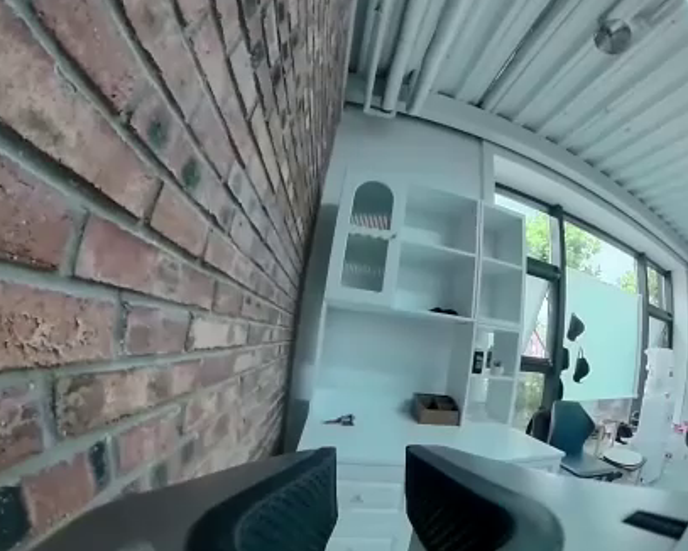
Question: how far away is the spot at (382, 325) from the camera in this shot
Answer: 4.5 feet

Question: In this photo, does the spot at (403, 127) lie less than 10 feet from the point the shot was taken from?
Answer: yes

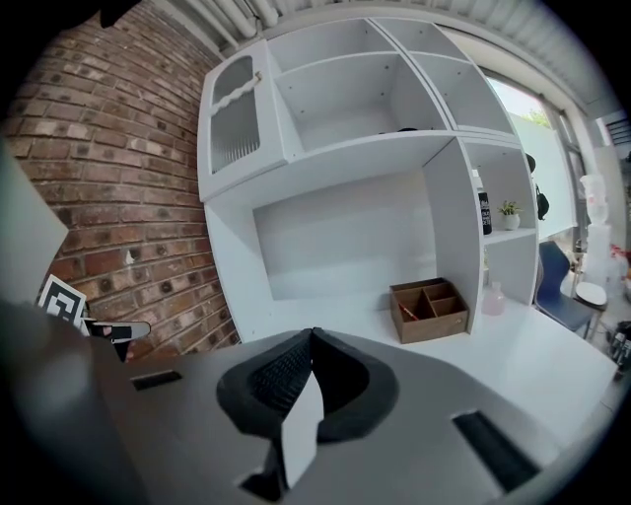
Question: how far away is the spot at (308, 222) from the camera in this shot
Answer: 2.1 feet

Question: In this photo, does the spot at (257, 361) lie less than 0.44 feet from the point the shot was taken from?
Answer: yes

